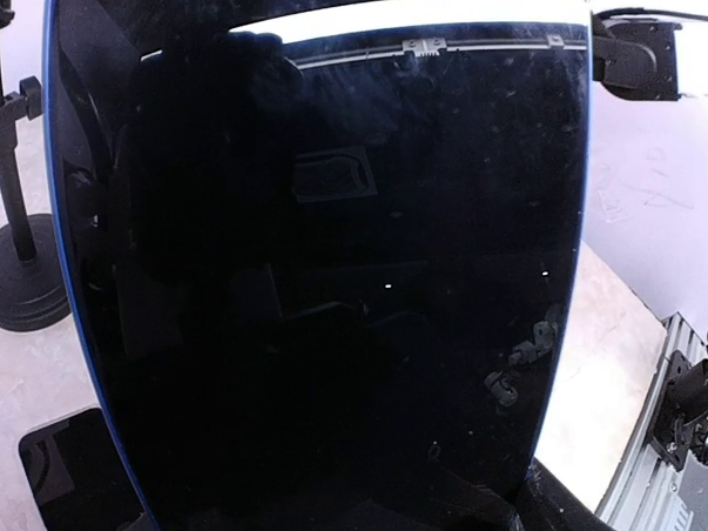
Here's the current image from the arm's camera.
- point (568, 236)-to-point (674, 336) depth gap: 437 millimeters.
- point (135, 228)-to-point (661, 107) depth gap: 414 millimeters.
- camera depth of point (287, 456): 62 millimeters.
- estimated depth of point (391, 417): 62 millimeters.
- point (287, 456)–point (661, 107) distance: 670 millimeters.
